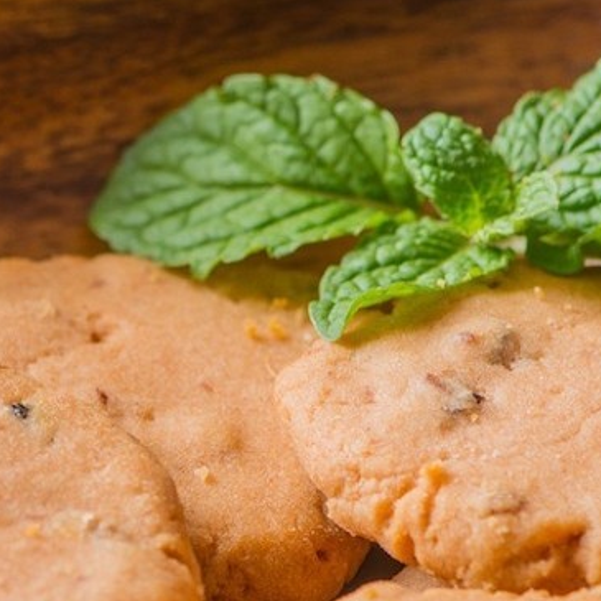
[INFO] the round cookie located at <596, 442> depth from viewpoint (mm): 302
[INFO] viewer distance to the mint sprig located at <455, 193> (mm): 326
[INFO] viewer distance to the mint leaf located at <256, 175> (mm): 334
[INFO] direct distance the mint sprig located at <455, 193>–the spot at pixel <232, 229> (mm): 23
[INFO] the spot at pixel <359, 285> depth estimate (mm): 317
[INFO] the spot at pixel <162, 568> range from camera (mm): 289
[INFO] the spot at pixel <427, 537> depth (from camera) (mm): 296
